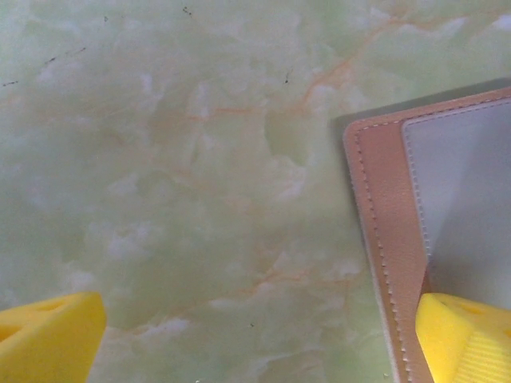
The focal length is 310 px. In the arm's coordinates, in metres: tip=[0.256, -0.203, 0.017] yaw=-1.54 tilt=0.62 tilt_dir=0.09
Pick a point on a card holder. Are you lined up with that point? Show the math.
Card holder: at (429, 167)
Going straight down, the gripper lands at: (259, 286)
Offset right in the picture ≈ 0.054 m
Offset up in the picture ≈ 0.038 m
Picture right, in the arm's axes = (cos(yaw), sin(yaw)) = (cos(-1.54), sin(-1.54)) = (0.031, -1.000)
Picture up, in the arm's axes = (-sin(yaw), cos(yaw)) = (1.000, 0.031)
Move = offset right * picture right + offset up * picture up = 0.054 * (0.031, -1.000) + 0.038 * (1.000, 0.031) = (0.040, -0.053) m
Goal = tip + move = (0.256, -0.203) + (0.040, -0.053) = (0.296, -0.256) m
Distance to move = sqrt(0.040^2 + (-0.053)^2) = 0.066 m
Lined up (within 0.02 m)? 0.066 >= 0.02, so no
